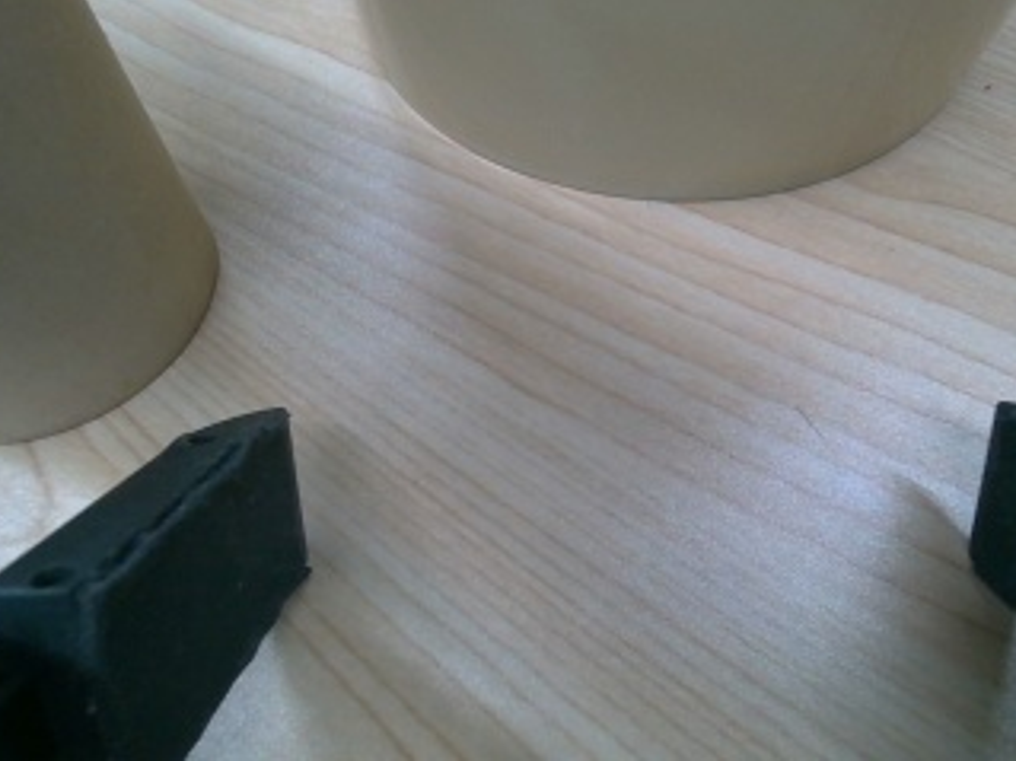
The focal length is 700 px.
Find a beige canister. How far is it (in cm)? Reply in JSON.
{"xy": [683, 84], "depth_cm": 10.3}
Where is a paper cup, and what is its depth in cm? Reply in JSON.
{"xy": [30, 221], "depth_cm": 8.1}
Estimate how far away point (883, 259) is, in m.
0.118
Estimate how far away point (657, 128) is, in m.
0.111
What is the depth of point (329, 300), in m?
0.114
